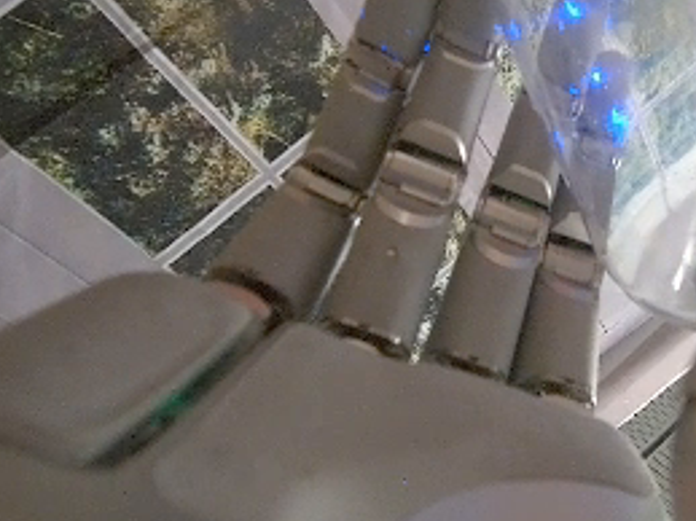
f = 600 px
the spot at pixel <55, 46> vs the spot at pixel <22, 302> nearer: The spot at pixel <55, 46>
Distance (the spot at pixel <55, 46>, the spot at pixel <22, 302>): 20.2cm
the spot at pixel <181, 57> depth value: 53.8cm
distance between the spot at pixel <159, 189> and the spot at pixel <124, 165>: 3.0cm
